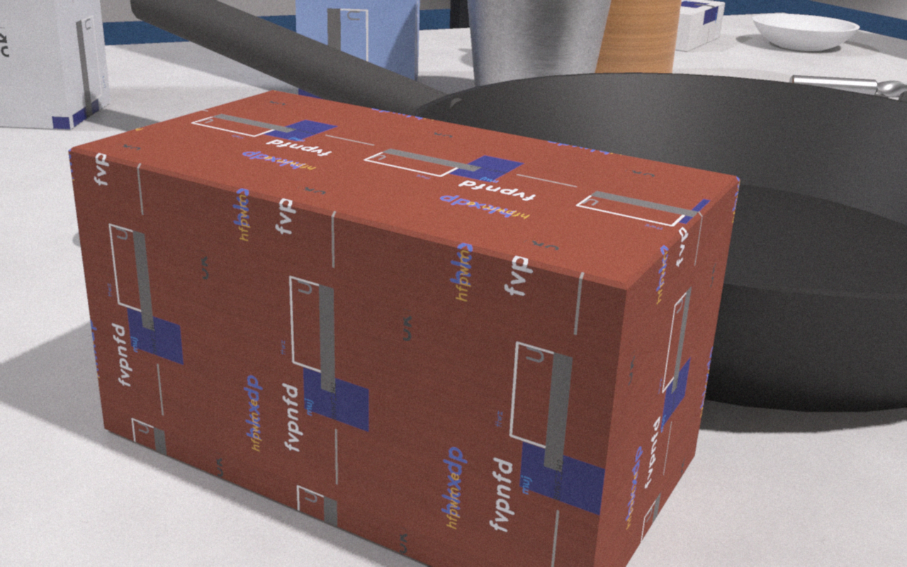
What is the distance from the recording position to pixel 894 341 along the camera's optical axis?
238 millimetres

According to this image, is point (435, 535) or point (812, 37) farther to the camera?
point (812, 37)

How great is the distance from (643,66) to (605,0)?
9.8 centimetres

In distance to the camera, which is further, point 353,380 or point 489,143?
point 489,143

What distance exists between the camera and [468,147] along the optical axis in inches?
8.83

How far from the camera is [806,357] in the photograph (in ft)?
0.80

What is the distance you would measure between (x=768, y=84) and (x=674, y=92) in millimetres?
41

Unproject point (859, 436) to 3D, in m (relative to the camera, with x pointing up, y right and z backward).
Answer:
(-0.040, 0.105, -0.254)

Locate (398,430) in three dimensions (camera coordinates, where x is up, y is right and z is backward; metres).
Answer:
(-0.029, -0.011, -0.193)

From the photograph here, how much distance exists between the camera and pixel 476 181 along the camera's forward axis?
0.661ft

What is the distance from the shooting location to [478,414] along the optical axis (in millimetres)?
181

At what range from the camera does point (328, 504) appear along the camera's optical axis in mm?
211

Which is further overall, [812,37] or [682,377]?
[812,37]

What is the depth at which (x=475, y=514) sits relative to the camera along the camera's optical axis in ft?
0.62

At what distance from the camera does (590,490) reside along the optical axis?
0.572 feet

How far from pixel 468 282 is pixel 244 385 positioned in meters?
0.07

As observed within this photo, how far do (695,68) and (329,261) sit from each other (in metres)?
0.55
